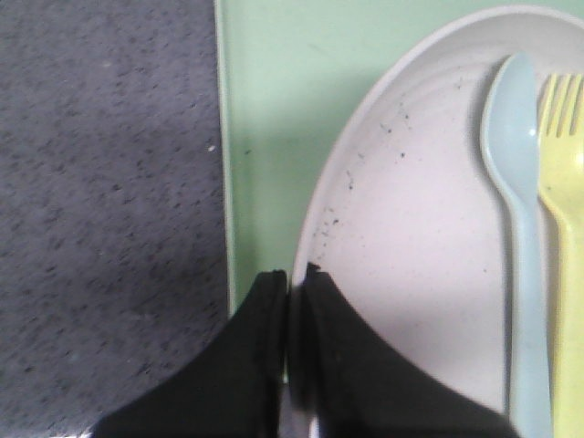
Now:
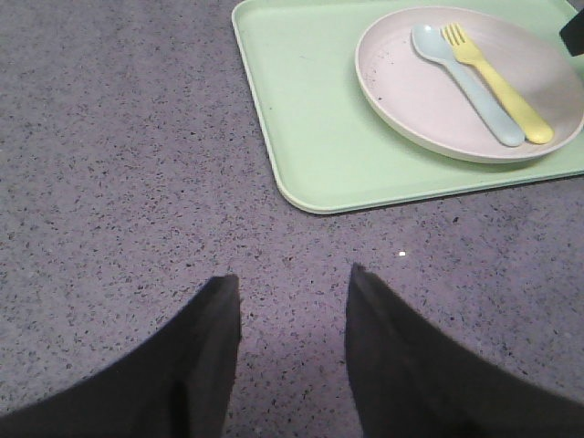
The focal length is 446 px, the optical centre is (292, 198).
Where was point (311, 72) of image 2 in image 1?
[320, 84]
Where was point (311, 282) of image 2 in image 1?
out of view
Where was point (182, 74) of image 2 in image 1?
[112, 53]
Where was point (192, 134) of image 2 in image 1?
[116, 187]
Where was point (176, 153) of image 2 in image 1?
[85, 224]
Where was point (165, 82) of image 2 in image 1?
[81, 67]
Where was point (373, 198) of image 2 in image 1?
hidden
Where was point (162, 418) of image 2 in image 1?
on the gripper
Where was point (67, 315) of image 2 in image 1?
out of view
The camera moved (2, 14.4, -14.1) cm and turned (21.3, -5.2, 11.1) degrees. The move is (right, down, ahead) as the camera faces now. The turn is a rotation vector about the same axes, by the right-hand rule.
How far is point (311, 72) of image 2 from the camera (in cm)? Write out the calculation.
Same point in image 1: (320, 84)
Lens distortion: small
Corrected for the turn = (320, 84) rotated by (-21.3, 5.2, -11.1) degrees = (354, 244)
Parallax in y = 244 - 72 = 172 px
Pixels from centre = 244 - 198 = 46 px
Depth = (focal length * move down - pixels from centre * move ahead) / parallax = (446 * 14.4 - 46 * (-14.1)) / 172 = (6422.4 - (-648.6)) / 172 = 7071 / 172 = 41.1 cm
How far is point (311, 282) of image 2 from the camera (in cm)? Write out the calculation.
Same point in image 1: out of view, so can't triangulate
Depth ~ 29.1 cm
